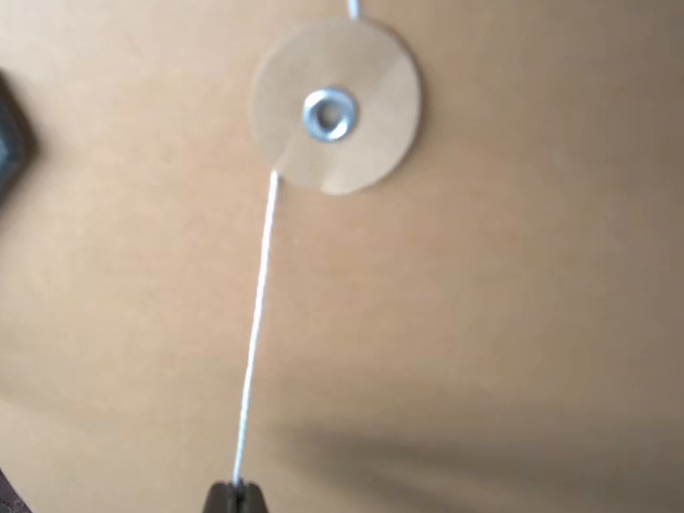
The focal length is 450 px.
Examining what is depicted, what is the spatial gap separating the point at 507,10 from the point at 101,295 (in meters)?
0.08

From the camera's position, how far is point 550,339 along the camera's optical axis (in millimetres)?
83

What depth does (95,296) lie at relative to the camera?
0.282ft

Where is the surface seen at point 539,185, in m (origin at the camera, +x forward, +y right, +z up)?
(0.069, 0.025, 0.009)

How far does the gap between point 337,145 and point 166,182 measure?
2.9cm

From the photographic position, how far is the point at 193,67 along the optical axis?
0.203 ft

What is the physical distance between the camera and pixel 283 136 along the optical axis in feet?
0.22

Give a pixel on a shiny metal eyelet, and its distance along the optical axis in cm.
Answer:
[330,113], 6.4 cm

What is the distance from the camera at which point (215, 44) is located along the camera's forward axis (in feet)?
0.20

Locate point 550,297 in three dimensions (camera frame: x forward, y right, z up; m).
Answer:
(0.078, 0.030, -0.006)

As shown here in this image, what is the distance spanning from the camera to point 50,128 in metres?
0.07

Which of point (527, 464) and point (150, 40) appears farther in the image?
point (527, 464)

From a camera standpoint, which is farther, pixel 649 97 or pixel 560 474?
pixel 560 474

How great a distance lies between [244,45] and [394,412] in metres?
0.07

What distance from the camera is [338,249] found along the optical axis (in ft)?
0.25

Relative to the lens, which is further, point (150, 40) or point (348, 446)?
point (348, 446)

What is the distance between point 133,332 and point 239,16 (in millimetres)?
65

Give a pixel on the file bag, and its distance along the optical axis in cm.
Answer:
(505,259), 7.5 cm

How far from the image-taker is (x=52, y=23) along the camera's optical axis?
5.9 centimetres
